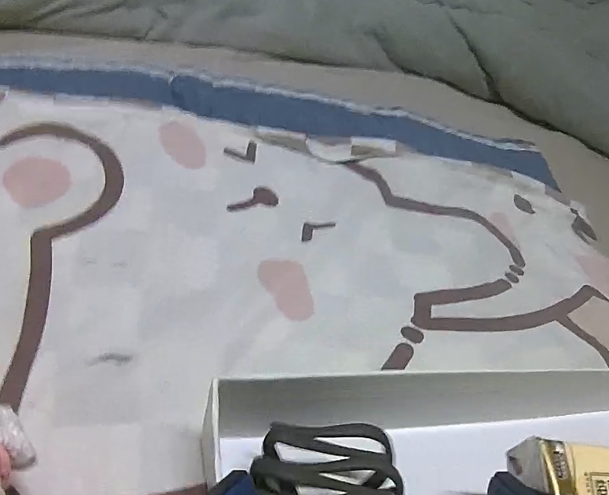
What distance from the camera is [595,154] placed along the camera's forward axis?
2.315 feet

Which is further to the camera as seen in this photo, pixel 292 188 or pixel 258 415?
pixel 292 188

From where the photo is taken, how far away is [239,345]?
25.6 centimetres

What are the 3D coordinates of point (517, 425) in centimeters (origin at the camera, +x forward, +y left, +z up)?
(27.2, -12.6, -10.3)

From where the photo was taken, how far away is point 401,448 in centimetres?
23.8

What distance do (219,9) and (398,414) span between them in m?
0.45

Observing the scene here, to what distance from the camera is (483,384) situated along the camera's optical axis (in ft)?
0.78

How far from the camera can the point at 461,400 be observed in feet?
0.80

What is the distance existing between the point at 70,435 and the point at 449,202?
32.4 centimetres

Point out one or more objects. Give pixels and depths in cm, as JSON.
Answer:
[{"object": "white box", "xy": [442, 393], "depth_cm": 23.3}]

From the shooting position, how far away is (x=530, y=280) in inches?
14.75

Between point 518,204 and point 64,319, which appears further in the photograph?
point 518,204

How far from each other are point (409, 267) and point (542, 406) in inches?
4.96

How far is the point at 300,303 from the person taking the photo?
0.29 m

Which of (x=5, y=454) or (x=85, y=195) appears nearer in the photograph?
(x=5, y=454)

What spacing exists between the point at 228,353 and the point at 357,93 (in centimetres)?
36.0

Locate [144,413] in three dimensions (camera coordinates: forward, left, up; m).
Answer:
(0.215, 0.074, -0.071)

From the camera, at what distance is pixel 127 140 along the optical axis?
1.083 feet
